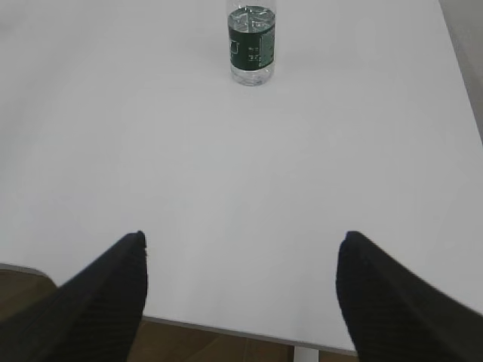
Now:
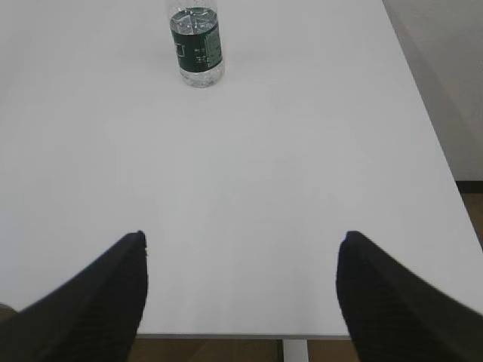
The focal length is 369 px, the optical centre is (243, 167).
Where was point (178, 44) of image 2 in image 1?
[233, 41]
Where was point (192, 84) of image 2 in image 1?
[240, 81]
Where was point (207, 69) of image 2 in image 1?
[257, 68]
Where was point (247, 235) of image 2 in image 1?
[280, 239]
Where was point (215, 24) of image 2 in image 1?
[272, 25]
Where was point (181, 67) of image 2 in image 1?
[232, 64]
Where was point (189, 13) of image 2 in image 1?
[247, 11]
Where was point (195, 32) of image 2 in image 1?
[250, 30]
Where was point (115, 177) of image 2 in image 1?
[156, 164]
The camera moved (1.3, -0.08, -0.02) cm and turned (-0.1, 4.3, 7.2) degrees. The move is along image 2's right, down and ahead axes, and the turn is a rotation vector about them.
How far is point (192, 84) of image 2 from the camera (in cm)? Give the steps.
Same point in image 1: (240, 81)
Lens distortion: small
With the camera's turn undone = (240, 81) rotated by (0.1, -4.3, -7.2) degrees = (201, 83)
Parallax in x = 201 - 192 = 9 px, too small to triangulate
Depth by eye: about 49.1 cm
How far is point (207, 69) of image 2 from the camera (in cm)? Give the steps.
Same point in image 1: (257, 68)
Lens distortion: small
With the camera's turn undone = (257, 68) rotated by (0.1, -4.3, -7.2) degrees = (217, 68)
Parallax in x = 217 - 207 = 10 px
Pixels from centre = 217 - 243 = -26 px
Depth = (focal length * move right - pixels from centre * move ahead) / parallax = (369 * 1.3 - (-26) * (-0.02)) / 10 = (479.7 - 0.52) / 10 = 479.18 / 10 = 47.9 cm
